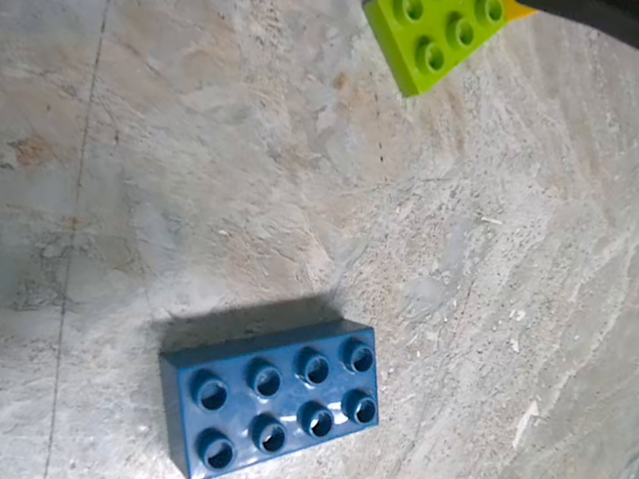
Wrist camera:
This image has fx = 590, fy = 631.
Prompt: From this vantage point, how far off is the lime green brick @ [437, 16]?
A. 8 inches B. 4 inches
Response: A. 8 inches

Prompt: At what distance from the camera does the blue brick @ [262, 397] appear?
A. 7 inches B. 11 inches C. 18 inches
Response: A. 7 inches

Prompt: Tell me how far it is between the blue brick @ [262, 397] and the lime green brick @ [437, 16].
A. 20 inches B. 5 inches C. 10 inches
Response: B. 5 inches

